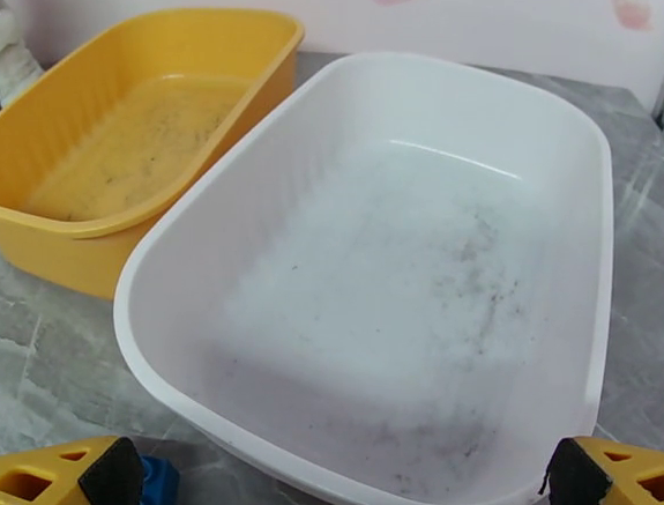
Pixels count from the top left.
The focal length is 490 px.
Prompt: If I'm looking through this camera, how far away is the surface at (378, 38)? A rough figure will do.
Response: It's about 41 cm away.

Prompt: Give the depth of the yellow tub at (134, 141) relative to the camera. A rough figure will do.
Response: Looks like 32 cm.

Prompt: Would you say the white tub at (386, 281) sits under 10 cm away from the camera? Reply YES or NO.
Response: NO

Prompt: How much farther from the camera is the surface at (480, 162) than the surface at (605, 411)? A rough figure will do.
Response: That's about 11 cm.

Prompt: Say the depth of the surface at (291, 435). A rough figure will do.
Response: Close to 18 cm.

Prompt: Give the range difference of the surface at (286, 60) relative to the surface at (74, 299). A rough figure will do.
Response: It's 5 cm deeper.

Prompt: camera to the surface at (1, 32) distance pls
A rough figure will do.
Response: Approximately 29 cm.

